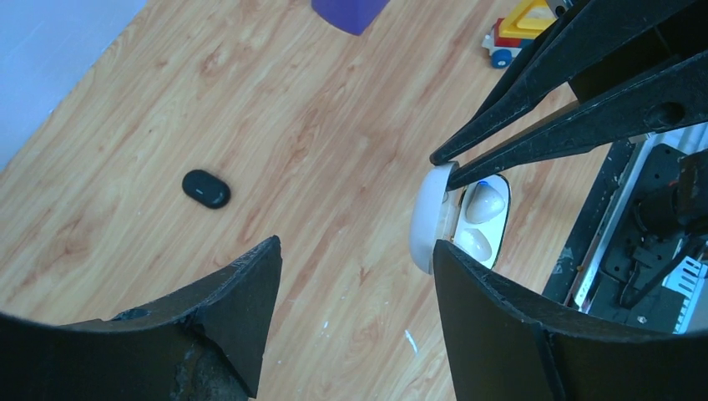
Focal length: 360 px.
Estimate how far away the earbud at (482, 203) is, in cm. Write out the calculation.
True size ≈ 1.8 cm
Edge pixels: (467, 219), (496, 190)
Size in the image = √((496 − 467)² + (219 − 190)²) = 41 px
Depth = focal length × true size / size in the image = 360 × 1.8 / 41 = 15.8 cm
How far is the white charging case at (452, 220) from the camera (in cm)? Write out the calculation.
True size ≈ 4.5 cm
Edge pixels: (413, 210), (503, 233)
Size in the image = √((503 − 413)² + (233 − 210)²) = 93 px
Depth = focal length × true size / size in the image = 360 × 4.5 / 93 = 17.4 cm
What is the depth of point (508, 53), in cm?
49.9
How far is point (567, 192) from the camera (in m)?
0.476
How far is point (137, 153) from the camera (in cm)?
49.6
